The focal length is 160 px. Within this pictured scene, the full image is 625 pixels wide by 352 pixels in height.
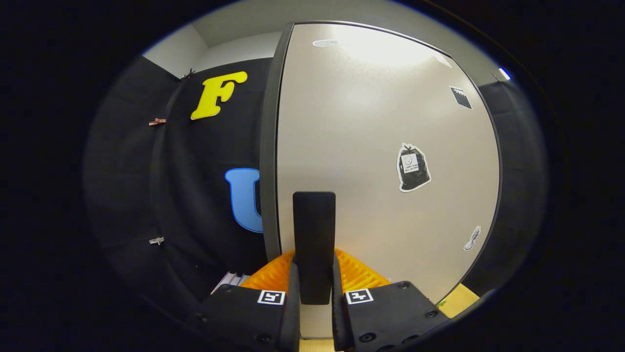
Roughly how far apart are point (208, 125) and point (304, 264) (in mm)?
770

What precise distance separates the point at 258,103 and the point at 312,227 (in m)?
0.70

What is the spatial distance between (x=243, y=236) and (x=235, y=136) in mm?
495

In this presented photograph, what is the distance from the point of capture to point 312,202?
0.362ft

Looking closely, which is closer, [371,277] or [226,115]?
[371,277]

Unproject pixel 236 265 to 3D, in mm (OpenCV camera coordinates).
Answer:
(-383, 459, 600)

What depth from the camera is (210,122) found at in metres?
0.57

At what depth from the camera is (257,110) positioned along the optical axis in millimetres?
598

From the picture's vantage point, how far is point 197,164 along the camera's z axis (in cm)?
57.8

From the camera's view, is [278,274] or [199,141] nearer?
[278,274]

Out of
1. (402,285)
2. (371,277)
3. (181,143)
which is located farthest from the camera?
(181,143)

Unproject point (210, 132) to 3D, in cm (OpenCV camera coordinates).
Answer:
(-48.2, -26.1, 57.8)

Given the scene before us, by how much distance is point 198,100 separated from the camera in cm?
54.6

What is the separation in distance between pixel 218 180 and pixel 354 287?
69.0 cm

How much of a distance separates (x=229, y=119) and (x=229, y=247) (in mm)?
663

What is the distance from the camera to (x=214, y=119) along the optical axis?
57.4 cm

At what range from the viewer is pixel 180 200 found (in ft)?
1.83

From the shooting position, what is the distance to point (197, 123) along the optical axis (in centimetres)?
56.2

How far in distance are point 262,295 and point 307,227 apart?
0.06 m

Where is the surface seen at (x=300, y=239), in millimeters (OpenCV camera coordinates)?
(-12, 49, 111)

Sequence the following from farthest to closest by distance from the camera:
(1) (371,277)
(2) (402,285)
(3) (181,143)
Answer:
(3) (181,143)
(1) (371,277)
(2) (402,285)

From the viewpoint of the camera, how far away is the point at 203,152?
0.58m
